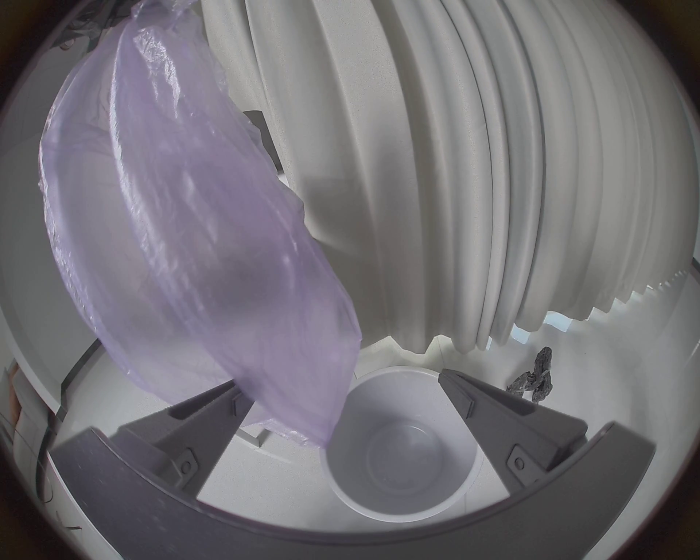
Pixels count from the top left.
Find which of the surface at (367,378) and the surface at (385,202) lies farther from the camera.
a. the surface at (367,378) b. the surface at (385,202)
=> b
Find which of the surface at (490,380) and the surface at (476,347) lies farther from the camera.
a. the surface at (476,347) b. the surface at (490,380)
=> a
Find which of the surface at (455,433) and the surface at (456,196) lies farther from the camera.
a. the surface at (456,196) b. the surface at (455,433)
=> a
What's the distance from my viewpoint to the surface at (386,396)?
a. 19 cm b. 32 cm
=> b
need distance the surface at (386,396) to the surface at (367,378)
a. 7 cm b. 3 cm c. 16 cm d. 34 cm
=> a
how far is the surface at (476,347) from the surface at (385,202) in real life
a. 111 cm b. 52 cm c. 76 cm
=> b
